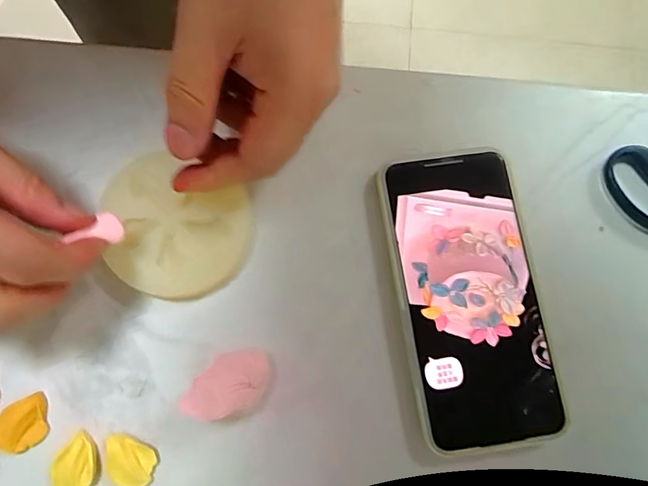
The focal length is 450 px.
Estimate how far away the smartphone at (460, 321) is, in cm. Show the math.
Edge pixels: (443, 156), (499, 448)
Real span across the view ~ 16.5 cm
Span in pixels = sqrt((499 - 443)**2 + (448 - 156)**2) = 297 px
Distance = focal length * real span / span in pixels = 450 * 16.5 / 297 = 25.0 cm
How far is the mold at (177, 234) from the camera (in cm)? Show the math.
Edge pixels: (101, 209), (252, 209)
Real span across the view ~ 8.5 cm
Span in pixels = 252 - 101 = 151 px
Distance = focal length * real span / span in pixels = 450 * 8.5 / 151 = 25.3 cm
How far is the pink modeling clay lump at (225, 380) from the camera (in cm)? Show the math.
Edge pixels: (264, 351), (198, 418)
Real span across the view ~ 4.9 cm
Span in pixels = sqrt((264 - 198)**2 + (418 - 351)**2) = 94 px
Distance = focal length * real span / span in pixels = 450 * 4.9 / 94 = 23.5 cm
